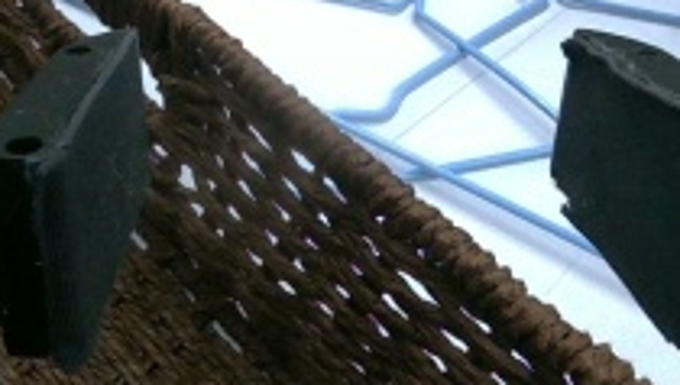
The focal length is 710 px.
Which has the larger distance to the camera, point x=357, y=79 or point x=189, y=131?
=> Point x=357, y=79.
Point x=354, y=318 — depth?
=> 18.4 cm.
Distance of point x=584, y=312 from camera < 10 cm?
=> Nope.
